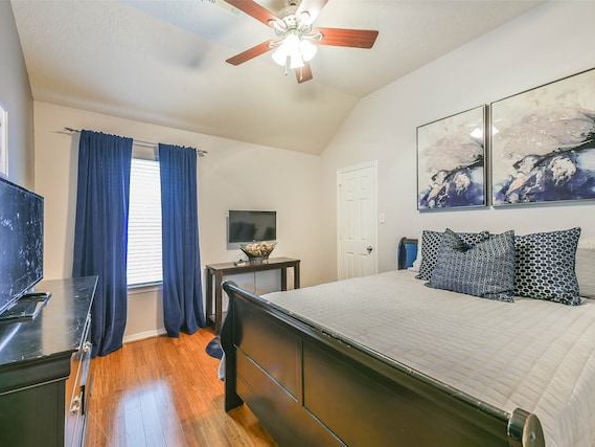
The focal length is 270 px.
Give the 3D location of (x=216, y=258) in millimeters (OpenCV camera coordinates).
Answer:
(-1072, 456, 3503)

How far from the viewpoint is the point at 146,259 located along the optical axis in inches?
120

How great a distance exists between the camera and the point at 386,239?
11.4ft

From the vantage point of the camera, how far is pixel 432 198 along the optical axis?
2.99 meters

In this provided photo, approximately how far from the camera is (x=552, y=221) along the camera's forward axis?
2.24 m

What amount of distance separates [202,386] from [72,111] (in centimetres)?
292

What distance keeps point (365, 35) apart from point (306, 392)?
215cm

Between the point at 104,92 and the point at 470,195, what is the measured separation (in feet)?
12.3

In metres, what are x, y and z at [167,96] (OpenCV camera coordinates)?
(-1.40, -1.36, 2.83)

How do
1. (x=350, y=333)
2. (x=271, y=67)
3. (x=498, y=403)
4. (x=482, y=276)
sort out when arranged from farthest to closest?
(x=271, y=67)
(x=482, y=276)
(x=350, y=333)
(x=498, y=403)

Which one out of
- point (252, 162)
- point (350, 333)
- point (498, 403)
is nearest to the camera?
point (498, 403)

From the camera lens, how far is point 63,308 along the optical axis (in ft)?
4.40

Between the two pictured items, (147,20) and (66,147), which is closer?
(147,20)

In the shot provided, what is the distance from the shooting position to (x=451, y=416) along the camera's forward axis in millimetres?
723

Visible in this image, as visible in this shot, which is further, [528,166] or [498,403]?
[528,166]

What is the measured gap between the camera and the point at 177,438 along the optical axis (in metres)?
1.61

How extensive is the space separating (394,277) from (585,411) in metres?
1.63

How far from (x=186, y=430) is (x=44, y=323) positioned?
3.66ft

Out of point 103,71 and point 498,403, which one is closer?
point 498,403

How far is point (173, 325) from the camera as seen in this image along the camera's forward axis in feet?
9.84

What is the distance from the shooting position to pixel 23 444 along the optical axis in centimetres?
80

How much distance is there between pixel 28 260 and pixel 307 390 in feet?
5.27

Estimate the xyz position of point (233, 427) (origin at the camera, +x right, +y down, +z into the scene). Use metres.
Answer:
(-0.41, 1.31, 1.70)
